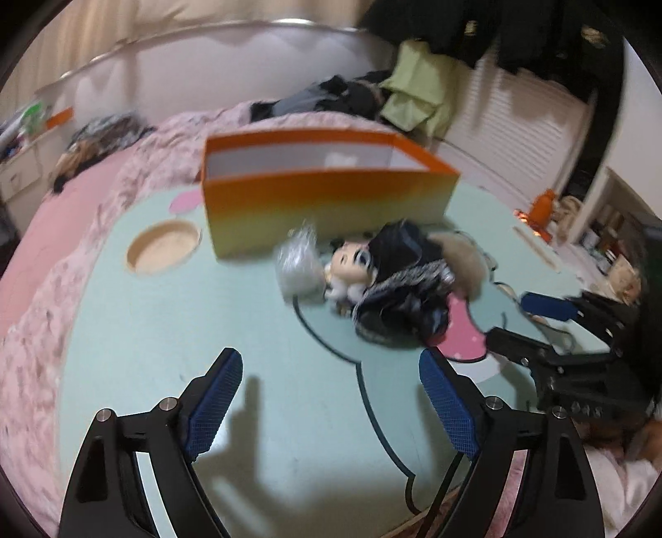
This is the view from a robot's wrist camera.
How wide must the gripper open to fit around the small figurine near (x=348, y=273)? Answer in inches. Roughly 1.1 inches.
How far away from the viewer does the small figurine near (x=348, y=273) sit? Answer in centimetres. Estimated at 14.9 centimetres.
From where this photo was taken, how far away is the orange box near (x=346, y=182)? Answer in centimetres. It's 17.8 centimetres away.
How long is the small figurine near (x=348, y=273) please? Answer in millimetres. Roughly 40 millimetres.
